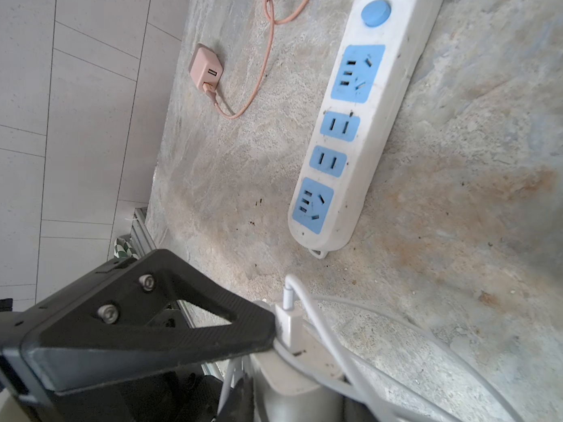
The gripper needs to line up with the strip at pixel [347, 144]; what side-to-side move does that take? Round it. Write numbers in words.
Right: four centimetres.
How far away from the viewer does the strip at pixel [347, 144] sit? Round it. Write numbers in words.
Nineteen centimetres.
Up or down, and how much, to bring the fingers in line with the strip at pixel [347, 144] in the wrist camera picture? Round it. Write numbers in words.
Up: six centimetres.
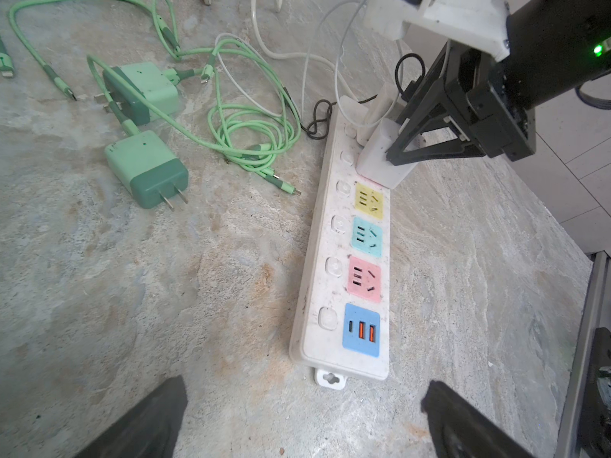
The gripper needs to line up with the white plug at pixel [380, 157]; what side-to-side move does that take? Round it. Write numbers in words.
Right: eight centimetres.
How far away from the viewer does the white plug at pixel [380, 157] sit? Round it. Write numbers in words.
Twenty-six centimetres.
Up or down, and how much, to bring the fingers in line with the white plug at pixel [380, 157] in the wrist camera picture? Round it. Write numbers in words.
Up: four centimetres.
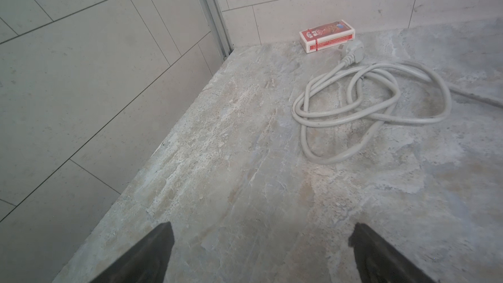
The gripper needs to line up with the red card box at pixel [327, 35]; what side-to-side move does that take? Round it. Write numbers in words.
Right: twelve centimetres.
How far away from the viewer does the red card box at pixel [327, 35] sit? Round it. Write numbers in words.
Thirty-five centimetres.
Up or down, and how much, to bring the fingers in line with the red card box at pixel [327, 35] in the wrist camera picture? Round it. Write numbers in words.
Up: six centimetres.
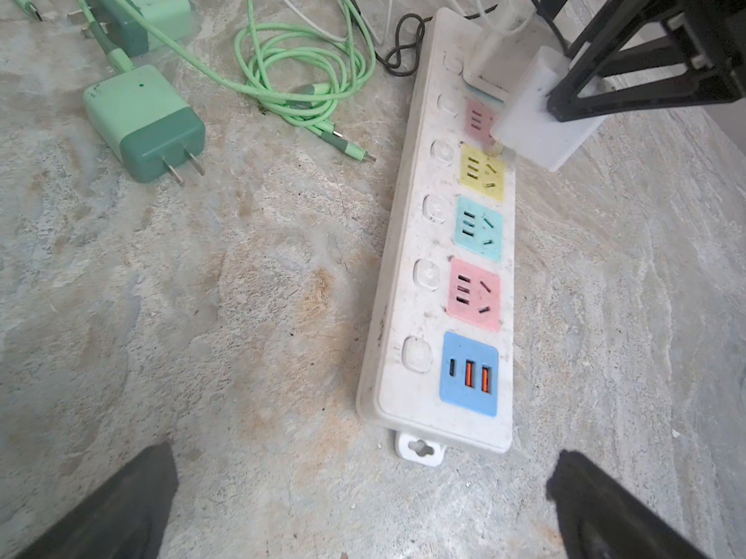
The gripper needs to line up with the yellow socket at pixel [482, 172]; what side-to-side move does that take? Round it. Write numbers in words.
Right: eight centimetres.
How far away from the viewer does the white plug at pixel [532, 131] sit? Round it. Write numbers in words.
Twenty-five centimetres.
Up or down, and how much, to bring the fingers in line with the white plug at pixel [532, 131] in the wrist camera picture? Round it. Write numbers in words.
Up: three centimetres.
